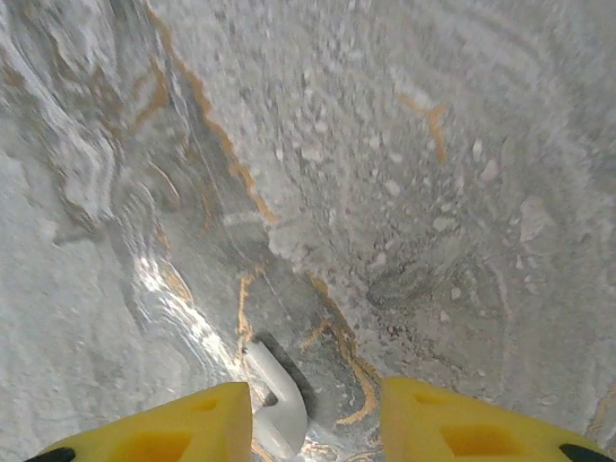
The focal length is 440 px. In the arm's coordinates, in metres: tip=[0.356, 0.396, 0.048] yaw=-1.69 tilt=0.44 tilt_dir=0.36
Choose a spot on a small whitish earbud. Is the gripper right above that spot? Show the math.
Small whitish earbud: pixel (280, 424)
Where the gripper would land: (338, 354)
Gap right in the image ≈ -0.017 m
Gap up in the image ≈ -0.021 m
Image right, in the arm's axes = (cos(yaw), sin(yaw)) = (cos(-1.69), sin(-1.69)) = (-0.119, -0.993)
Image up, in the arm's axes = (-sin(yaw), cos(yaw)) = (0.993, -0.119)
Move = gap right × image right + gap up × image up = -0.017 × (-0.119, -0.993) + (-0.021) × (0.993, -0.119) = (-0.019, 0.019) m
Goal = tip + move = (0.356, 0.396) + (-0.019, 0.019) = (0.337, 0.415) m
Length of the move = √((-0.019)² + 0.019²) = 0.027 m
Lined up (within 0.02 m)? 0.027 ≥ 0.02, so no
